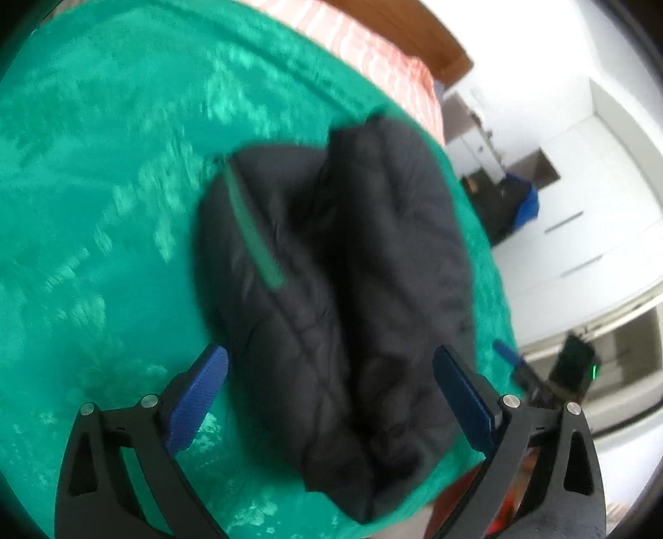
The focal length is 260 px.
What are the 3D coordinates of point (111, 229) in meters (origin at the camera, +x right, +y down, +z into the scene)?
(-0.162, -0.032, 0.137)

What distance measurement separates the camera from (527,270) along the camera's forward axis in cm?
176.4

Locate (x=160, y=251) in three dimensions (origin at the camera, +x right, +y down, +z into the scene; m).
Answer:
(-0.127, -0.015, 0.161)

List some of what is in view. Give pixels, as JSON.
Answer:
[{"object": "black jacket", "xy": [339, 290]}, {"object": "green bedspread", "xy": [95, 207]}]

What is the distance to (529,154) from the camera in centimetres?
185.1

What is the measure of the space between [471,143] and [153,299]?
6.502 feet

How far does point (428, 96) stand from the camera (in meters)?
1.269

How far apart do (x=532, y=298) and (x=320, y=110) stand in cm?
226.5

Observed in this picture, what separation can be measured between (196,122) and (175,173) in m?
0.083

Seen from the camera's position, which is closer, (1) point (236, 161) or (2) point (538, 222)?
(1) point (236, 161)

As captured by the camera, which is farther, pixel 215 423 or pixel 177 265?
pixel 177 265

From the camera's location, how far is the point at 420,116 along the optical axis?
1128mm

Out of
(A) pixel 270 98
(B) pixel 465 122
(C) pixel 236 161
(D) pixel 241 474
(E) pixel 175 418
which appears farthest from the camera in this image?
(B) pixel 465 122

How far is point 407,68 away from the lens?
1.152 m

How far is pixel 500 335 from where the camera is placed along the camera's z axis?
24.07 inches

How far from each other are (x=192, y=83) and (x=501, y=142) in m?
2.635

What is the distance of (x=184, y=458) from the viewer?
118 millimetres

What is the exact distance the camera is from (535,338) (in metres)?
1.577
